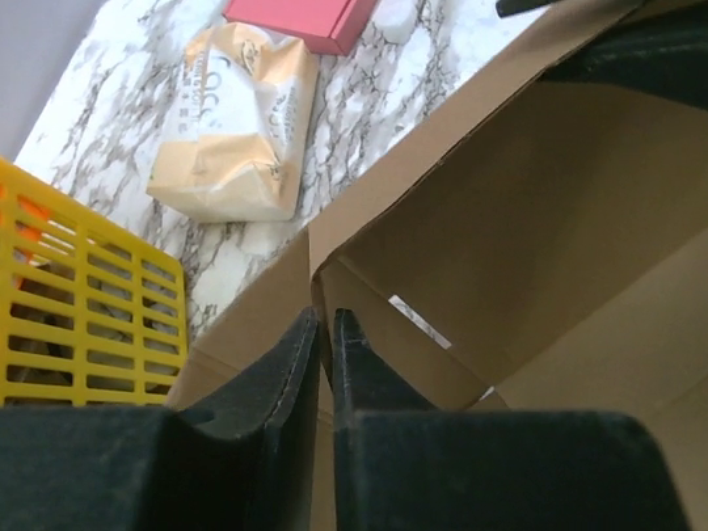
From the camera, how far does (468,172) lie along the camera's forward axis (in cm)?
19.0

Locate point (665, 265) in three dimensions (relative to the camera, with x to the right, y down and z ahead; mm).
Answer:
(144, 0, 237)

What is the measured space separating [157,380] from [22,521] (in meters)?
0.345

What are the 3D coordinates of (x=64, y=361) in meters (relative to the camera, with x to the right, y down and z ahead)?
(-0.158, 0.052, 0.277)

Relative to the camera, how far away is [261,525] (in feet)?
0.204

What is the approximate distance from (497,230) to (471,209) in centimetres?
1.7

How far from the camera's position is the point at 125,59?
531 mm

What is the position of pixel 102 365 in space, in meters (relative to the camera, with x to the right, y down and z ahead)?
(-0.150, 0.059, 0.305)

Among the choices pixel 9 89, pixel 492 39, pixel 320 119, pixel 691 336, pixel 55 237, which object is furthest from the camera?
pixel 9 89

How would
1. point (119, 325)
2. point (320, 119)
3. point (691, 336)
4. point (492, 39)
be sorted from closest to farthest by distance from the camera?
point (691, 336) → point (119, 325) → point (492, 39) → point (320, 119)

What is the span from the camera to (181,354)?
1.257 ft

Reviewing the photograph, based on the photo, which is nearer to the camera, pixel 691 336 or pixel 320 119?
pixel 691 336

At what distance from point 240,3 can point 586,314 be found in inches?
14.95

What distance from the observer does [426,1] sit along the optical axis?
39.3cm

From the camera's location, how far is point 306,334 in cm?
11.8

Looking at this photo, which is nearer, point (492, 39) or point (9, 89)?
point (492, 39)

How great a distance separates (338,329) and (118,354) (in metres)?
0.246

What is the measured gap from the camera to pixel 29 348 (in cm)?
26.1

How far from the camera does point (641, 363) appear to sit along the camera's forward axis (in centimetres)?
25.0

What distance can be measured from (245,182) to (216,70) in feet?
0.277

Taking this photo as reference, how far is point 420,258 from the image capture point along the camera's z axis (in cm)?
21.1

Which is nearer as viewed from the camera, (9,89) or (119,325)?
(119,325)

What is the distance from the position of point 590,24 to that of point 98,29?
0.599 m
